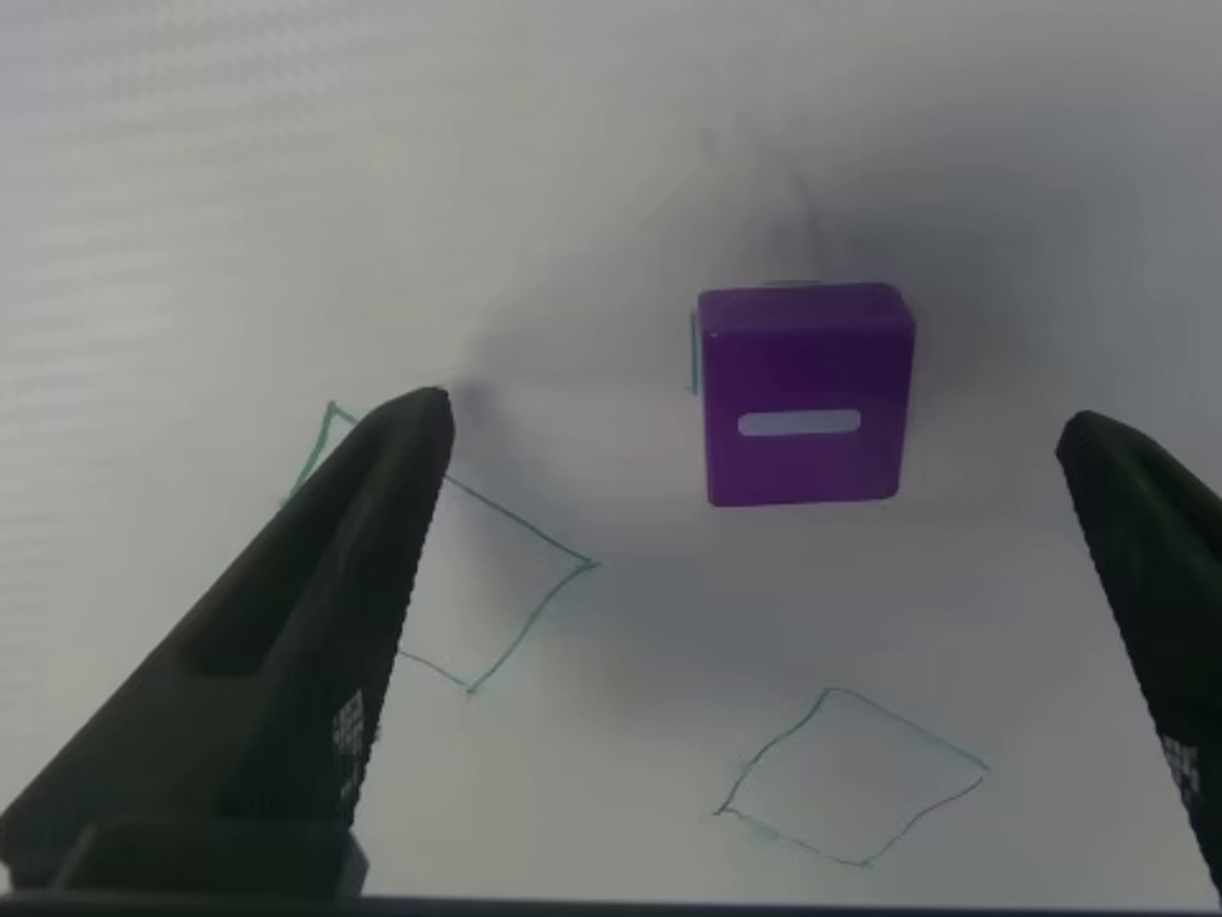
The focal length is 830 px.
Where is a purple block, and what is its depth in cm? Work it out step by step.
Position in the image: (805, 393)
Opposite edges: (803, 285), (811, 504)
Size in pixels = √((811 - 803)² + (504 - 285)²) = 219 px
True size ≈ 3.3 cm
Distance from the camera = focal length × true size / size in pixels = 830 × 3.3 / 219 = 12.5 cm
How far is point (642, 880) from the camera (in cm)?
21.0
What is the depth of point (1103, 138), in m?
0.114
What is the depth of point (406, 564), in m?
0.107
